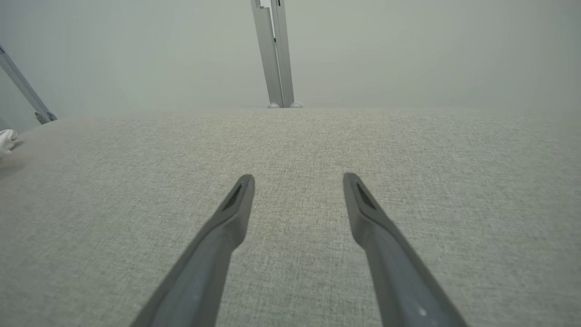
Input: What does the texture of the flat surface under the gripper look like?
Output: It has a fine, speckled, fabric-like texture.
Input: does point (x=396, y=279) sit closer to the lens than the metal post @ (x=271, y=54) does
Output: Yes
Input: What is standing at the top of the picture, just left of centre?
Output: It is a silvery-grey metal post or frame piece.
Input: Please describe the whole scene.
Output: Two dark gripper fingers reach in from the bottom over a wide, mostly empty greyish-beige surface. Behind it is a pale, plain background with metal posts at the top centre and on the left. A small part of a white object shows at the left edge.
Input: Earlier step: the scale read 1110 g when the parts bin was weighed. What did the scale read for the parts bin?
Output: 1110 g
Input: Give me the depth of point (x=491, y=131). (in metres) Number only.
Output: 0.213
